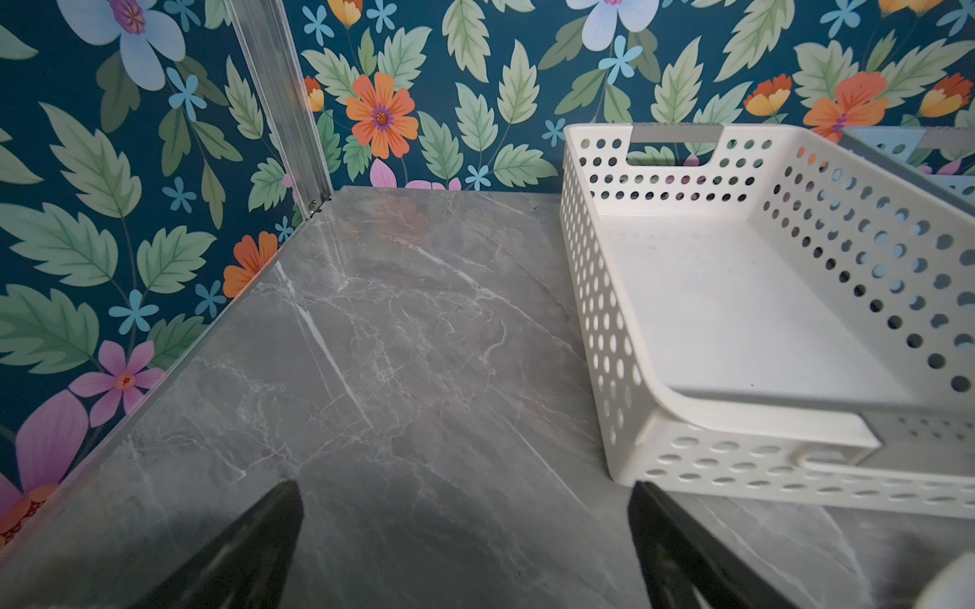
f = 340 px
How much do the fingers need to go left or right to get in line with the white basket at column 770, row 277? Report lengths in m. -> 0.248 metres right
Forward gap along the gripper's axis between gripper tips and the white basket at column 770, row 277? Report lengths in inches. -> 7.8 inches
